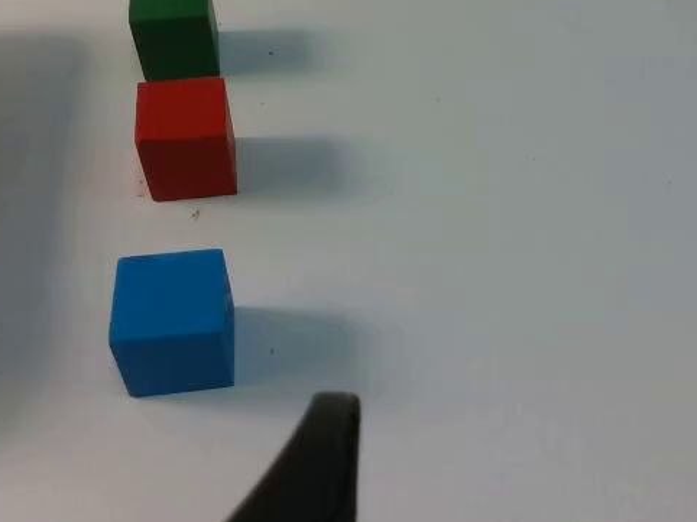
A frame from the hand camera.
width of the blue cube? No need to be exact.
2 in
